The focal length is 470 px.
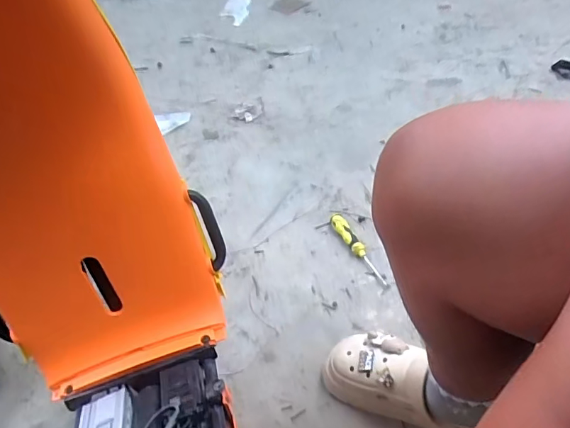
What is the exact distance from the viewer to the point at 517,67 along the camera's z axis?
1.452 metres

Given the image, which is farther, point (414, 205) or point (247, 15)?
point (247, 15)

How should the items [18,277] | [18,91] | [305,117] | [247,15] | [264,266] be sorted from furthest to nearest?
[247,15] → [305,117] → [264,266] → [18,277] → [18,91]

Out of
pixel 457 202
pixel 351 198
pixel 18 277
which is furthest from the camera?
pixel 351 198

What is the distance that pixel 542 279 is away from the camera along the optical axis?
1.005 feet

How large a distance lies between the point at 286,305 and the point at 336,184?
13.66 inches

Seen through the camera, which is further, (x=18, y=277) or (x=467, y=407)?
(x=18, y=277)

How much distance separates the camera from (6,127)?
1.917 feet

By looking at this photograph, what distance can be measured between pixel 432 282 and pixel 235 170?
34.17 inches

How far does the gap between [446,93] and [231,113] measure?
0.642 meters

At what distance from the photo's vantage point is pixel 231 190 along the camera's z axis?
1107 mm

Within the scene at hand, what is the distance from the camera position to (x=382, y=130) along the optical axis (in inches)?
50.04

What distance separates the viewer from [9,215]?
2.054 ft

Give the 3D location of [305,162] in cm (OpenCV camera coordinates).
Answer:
(5.0, -12.8, 117.0)

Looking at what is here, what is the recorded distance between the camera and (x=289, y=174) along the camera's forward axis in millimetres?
1134

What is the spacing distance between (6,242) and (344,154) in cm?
81.0

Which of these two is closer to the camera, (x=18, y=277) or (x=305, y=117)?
(x=18, y=277)

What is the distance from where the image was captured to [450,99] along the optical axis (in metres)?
1.361

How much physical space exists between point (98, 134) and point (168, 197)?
12.1 centimetres

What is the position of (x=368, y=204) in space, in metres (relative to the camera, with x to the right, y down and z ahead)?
(0.187, -0.021, 1.050)

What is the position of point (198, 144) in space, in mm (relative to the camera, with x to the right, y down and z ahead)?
(-235, -189, 1267)

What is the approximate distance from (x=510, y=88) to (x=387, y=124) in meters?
0.403

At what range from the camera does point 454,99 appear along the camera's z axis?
1.339m
